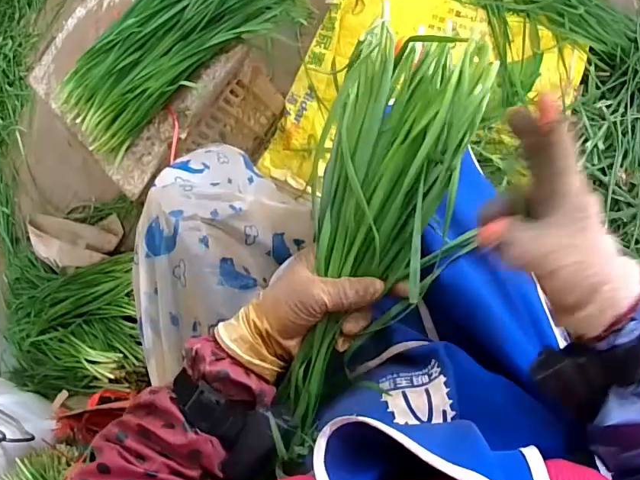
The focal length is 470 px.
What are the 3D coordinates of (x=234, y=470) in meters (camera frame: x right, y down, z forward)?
(-0.069, 0.185, 0.338)

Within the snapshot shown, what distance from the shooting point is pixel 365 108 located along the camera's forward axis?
37.5 cm

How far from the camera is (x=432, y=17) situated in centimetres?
88.3

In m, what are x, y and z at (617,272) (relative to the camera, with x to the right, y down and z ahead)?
(0.192, 0.027, 0.261)

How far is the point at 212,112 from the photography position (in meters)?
0.734

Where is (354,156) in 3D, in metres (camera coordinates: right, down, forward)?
(0.027, -0.066, 0.369)

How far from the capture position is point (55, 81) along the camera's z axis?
0.766 metres

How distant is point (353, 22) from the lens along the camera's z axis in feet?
3.043

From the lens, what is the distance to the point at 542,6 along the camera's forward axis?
776 millimetres

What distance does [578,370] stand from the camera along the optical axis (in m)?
0.286

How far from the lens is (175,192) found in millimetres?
491

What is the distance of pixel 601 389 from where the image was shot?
0.284 m
